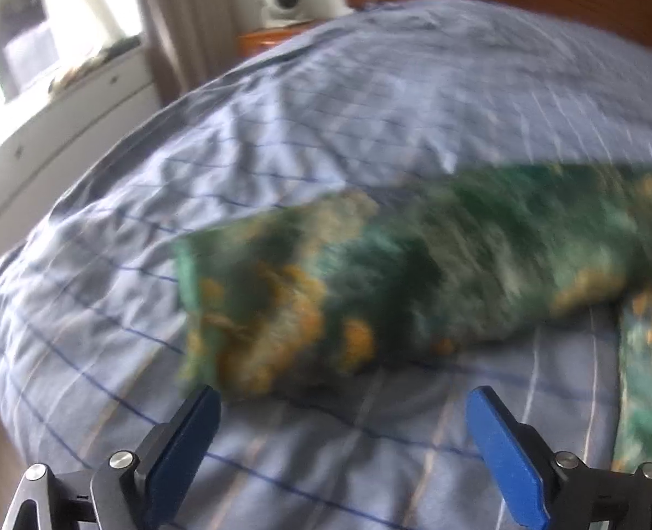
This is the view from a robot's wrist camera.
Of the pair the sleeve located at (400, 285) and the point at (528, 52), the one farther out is the point at (528, 52).
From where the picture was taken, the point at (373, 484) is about 15.3 cm away.
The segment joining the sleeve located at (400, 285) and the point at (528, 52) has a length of 103.0 cm.
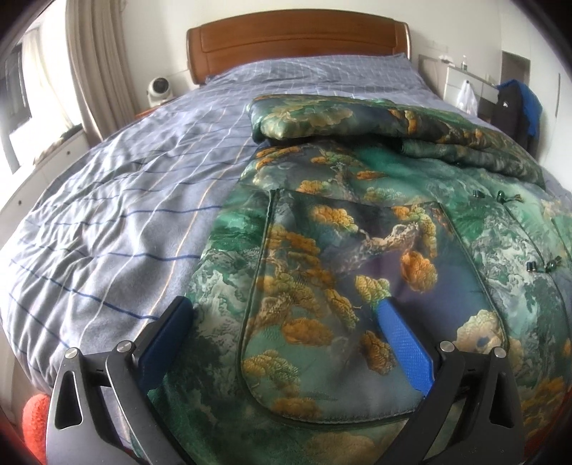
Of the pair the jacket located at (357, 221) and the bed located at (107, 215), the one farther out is the bed.
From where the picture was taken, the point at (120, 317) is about 11.8 cm away.
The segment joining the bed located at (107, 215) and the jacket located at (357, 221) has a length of 26.8 cm.
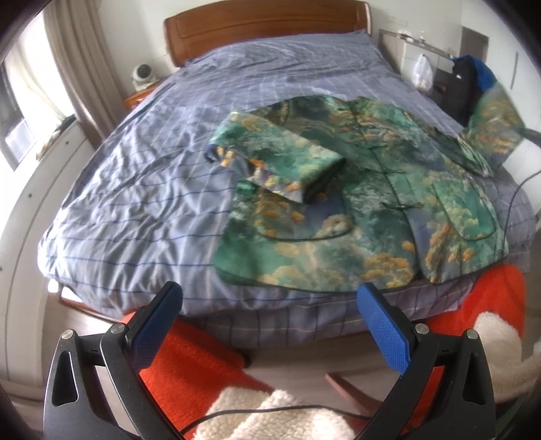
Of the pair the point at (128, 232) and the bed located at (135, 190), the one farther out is the bed located at (135, 190).
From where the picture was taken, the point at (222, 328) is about 26.7 cm away.
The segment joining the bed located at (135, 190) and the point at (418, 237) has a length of 55.2 cm.
